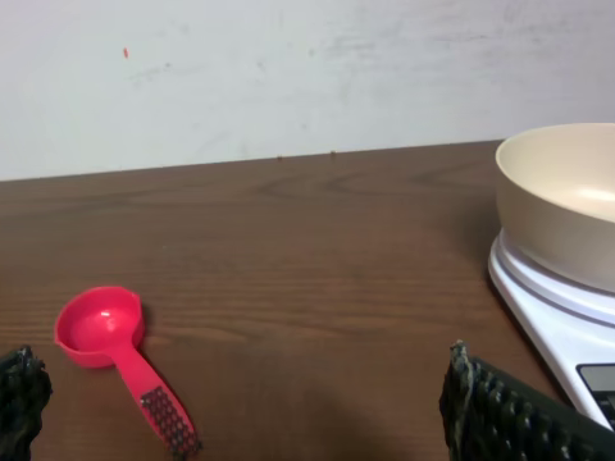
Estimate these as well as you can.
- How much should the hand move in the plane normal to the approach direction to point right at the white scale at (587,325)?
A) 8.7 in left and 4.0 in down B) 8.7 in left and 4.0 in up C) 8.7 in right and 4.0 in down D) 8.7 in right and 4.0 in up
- C) 8.7 in right and 4.0 in down
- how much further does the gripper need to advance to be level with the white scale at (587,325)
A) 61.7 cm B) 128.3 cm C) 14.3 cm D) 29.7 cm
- C) 14.3 cm
